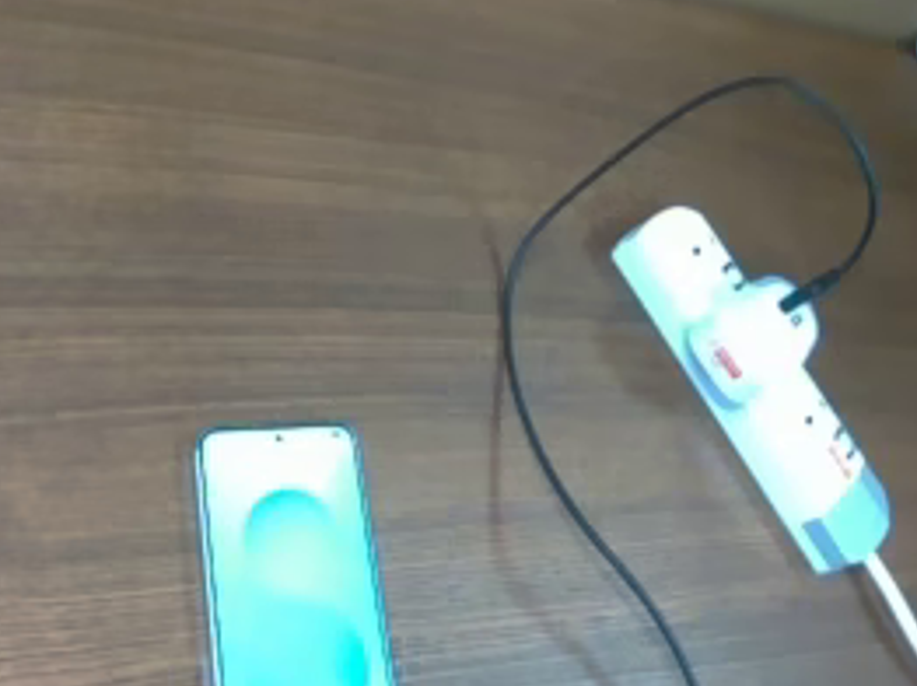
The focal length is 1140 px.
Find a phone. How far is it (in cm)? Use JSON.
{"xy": [295, 607], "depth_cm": 44.2}
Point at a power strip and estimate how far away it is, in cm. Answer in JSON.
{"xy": [785, 432], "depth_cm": 59.5}
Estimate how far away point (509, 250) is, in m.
0.592
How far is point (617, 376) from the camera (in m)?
0.589
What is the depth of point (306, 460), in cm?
47.1
